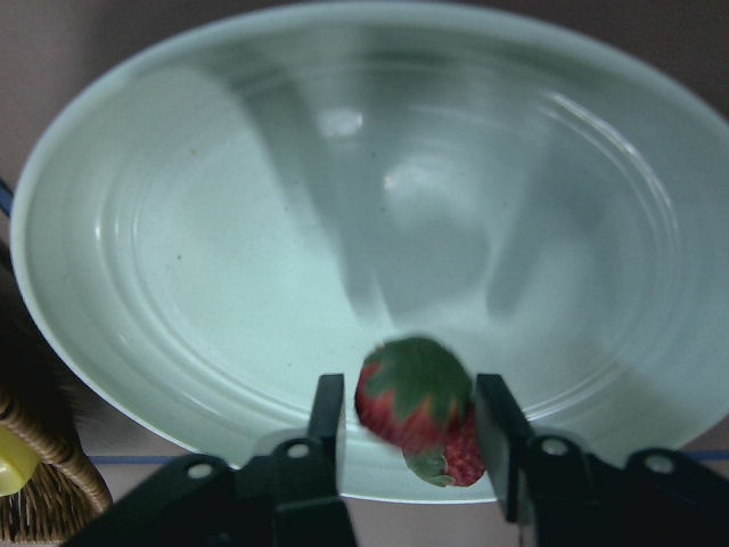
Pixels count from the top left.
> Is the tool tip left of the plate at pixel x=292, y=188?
Nope.
